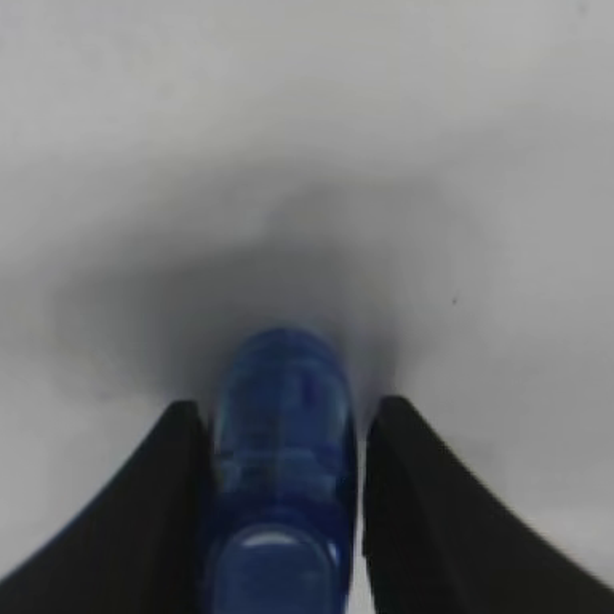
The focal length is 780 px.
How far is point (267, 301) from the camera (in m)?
0.118
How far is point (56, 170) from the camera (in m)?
0.111
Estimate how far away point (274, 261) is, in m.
0.115
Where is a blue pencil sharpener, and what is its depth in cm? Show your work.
Position in the image: (277, 512)
Edge pixels: (213, 483), (356, 496)
Size in the image = √((356 - 213)² + (496 - 483)²) = 144 px
Real size ≈ 1.8 cm
Depth = focal length × real size / size in the image = 780 × 1.8 / 144 = 9.8 cm
